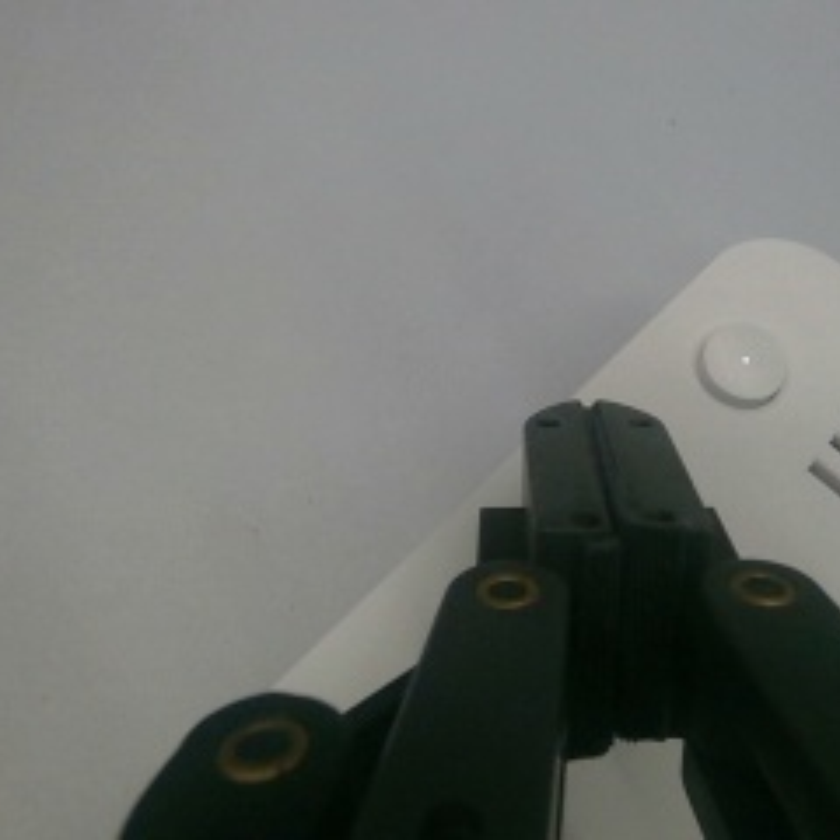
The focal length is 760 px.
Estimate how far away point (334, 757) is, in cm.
5.6
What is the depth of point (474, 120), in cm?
19.0
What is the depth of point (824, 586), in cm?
11.2
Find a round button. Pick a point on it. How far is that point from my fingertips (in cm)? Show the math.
Where the fingertips would meet: pixel (562, 463), depth: about 11.2 cm
Round button: pixel (743, 362), depth: about 12.6 cm
Ahead = object depth - fingertip depth = 12.6 - 11.2 = 1.4 cm
Right of the fingertips: about 3.1 cm
Down from the fingertips: about -1.6 cm
Distance = sqrt(ahead^2 + right^2 + down^2) = sqrt(1.4^2 + 3.1^2 + (-1.6)^2) = 3.8 cm
